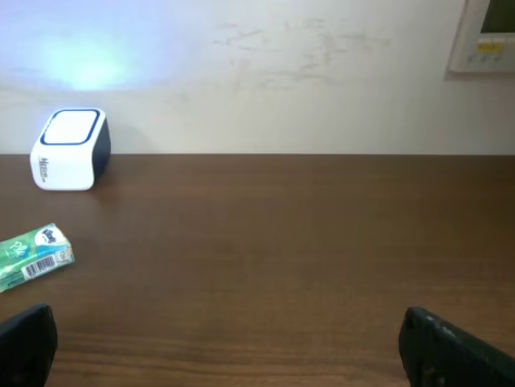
Could you tell me whether the white barcode scanner would fit into a gap 9 centimetres wide? Answer in JSON. -> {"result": false}
Tell me how far into the scene the teal packet sits, measured from the camera. Answer in centimeters. Answer in JSON. -> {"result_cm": 34.7}
what's the real distance the white barcode scanner at <71, 152> to the teal packet at <35, 253>
Answer in centimeters. Answer in JSON. -> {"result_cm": 19.0}
